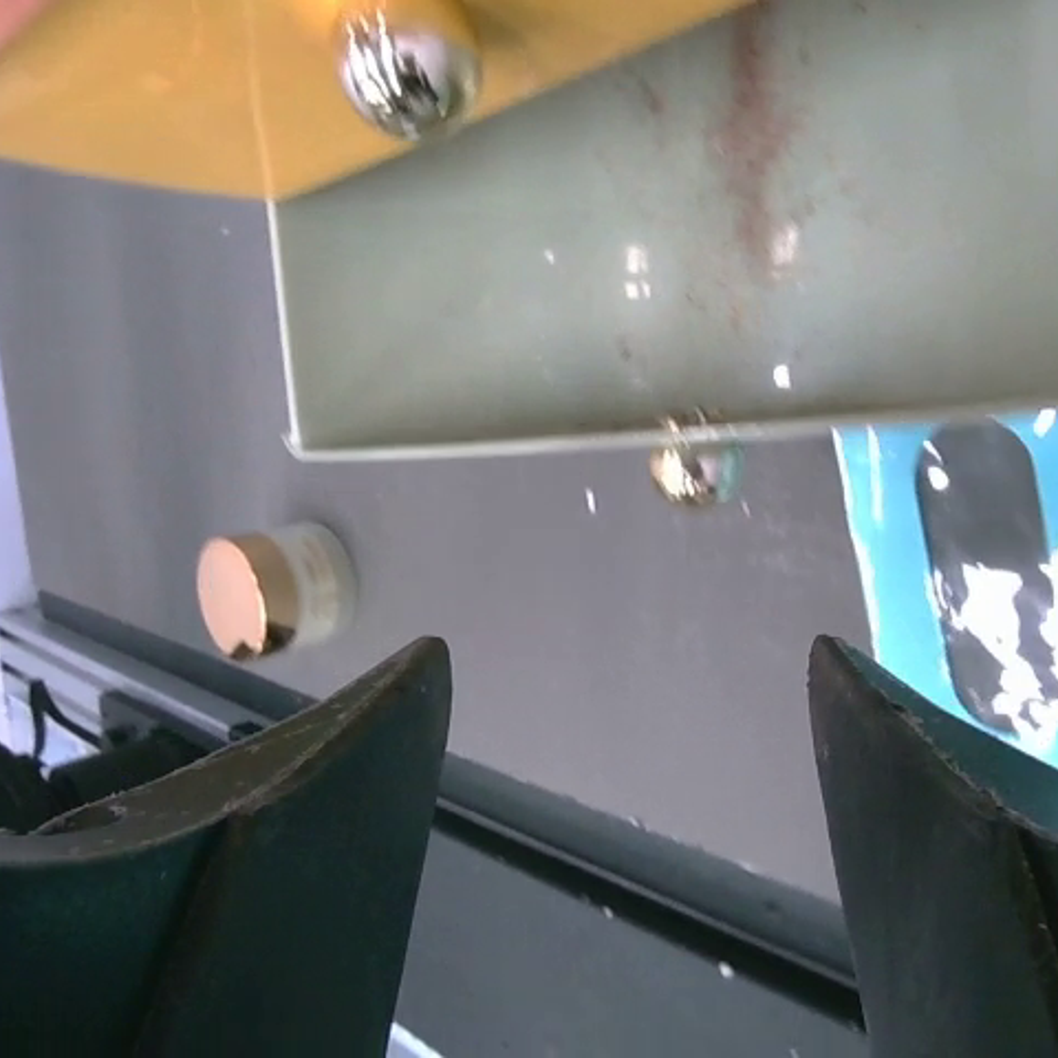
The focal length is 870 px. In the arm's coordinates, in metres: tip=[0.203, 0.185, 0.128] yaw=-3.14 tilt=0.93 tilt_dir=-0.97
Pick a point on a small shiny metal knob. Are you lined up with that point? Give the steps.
Small shiny metal knob: pixel (408, 78)
Spot straight below the gripper: (886, 561)
Error right in the image ~ -0.024 m
Error up in the image ~ 0.091 m
Image right, in the arm's axes = (cos(yaw), sin(yaw)) = (cos(-3.14), sin(-3.14)) = (-1.000, -0.002)
Image up, in the arm's axes = (-sin(yaw), cos(yaw)) = (0.002, -1.000)
Move = error right * image right + error up * image up = -0.024 * (-1.000, -0.002) + 0.091 * (0.002, -1.000) = (0.024, -0.091) m
Target = tip + move = (0.203, 0.185) + (0.024, -0.091) = (0.227, 0.094) m
Length of the move = sqrt(0.024**2 + (-0.091)**2) = 0.094 m
Lined up (within 0.02 m)? 0.094 >= 0.02, so no
